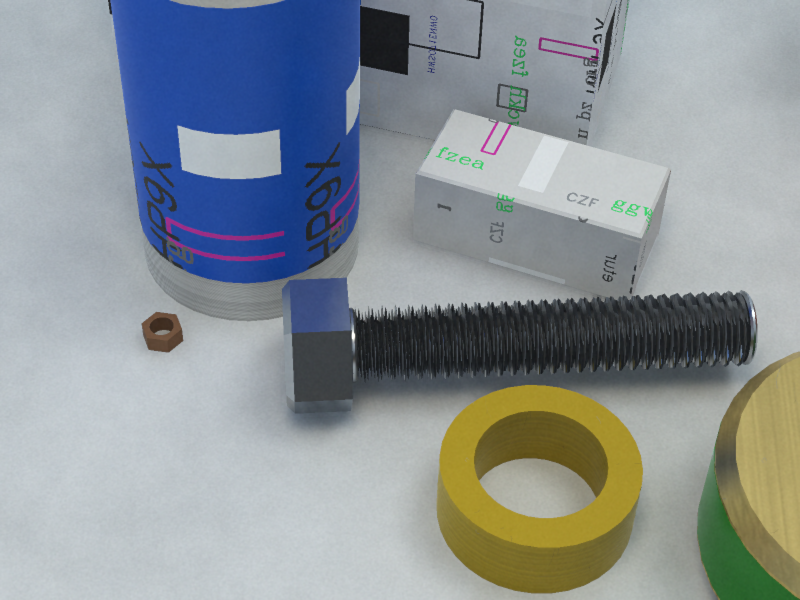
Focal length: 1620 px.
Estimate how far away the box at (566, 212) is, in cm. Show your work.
Physical span ≈ 6.9 cm
Edge pixels: (417, 172), (656, 237)
Span in pixels = √((656 - 417)² + (237 - 172)²) = 248 px
Distance from the camera = focal length · physical span / span in pixels = 1620 · 6.9 / 248 = 45.1 cm
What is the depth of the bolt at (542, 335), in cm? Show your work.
Physical span ≈ 12.0 cm
Edge pixels: (284, 347), (757, 326)
Span in pixels = √((757 - 284)² + (347 - 326)²) = 473 px
Distance from the camera = focal length · physical span / span in pixels = 1620 · 12.0 / 473 = 41.1 cm
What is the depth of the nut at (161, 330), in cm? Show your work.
Physical span ≈ 1.1 cm
Edge pixels: (159, 312), (165, 351)
Span in pixels = √((165 - 159)² + (351 - 312)²) = 39 px
Distance from the camera = focal length · physical span / span in pixels = 1620 · 1.1 / 39 = 45.7 cm
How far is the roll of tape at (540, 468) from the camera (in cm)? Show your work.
Physical span ≈ 5.1 cm
Edge pixels: (523, 591), (552, 387)
Span in pixels = √((552 - 523)² + (591 - 387)²) = 206 px
Distance from the camera = focal length · physical span / span in pixels = 1620 · 5.1 / 206 = 40.1 cm
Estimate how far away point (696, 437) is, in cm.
41.5
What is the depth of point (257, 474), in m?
0.404
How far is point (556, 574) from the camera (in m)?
0.376
